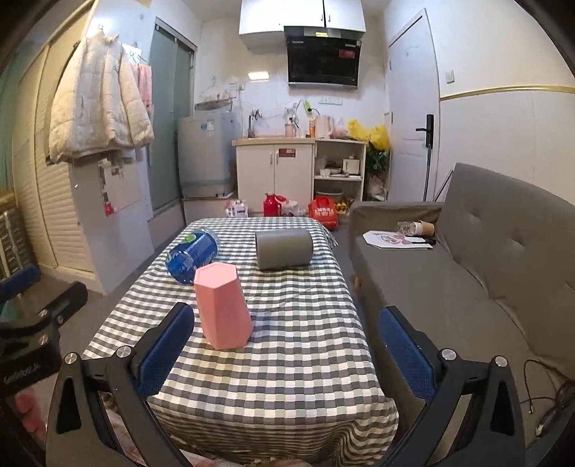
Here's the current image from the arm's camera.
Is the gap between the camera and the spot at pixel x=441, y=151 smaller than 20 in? no
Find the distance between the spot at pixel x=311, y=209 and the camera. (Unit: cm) About 193.4 cm from the camera.
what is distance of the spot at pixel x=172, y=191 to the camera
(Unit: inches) Around 73.9 in.
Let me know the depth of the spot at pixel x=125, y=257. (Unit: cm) Roughly 120.5 cm.
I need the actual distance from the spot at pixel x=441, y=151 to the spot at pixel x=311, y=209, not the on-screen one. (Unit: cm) Roughly 119.1 cm in a straight line.
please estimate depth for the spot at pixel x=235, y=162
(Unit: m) Around 2.087 m.
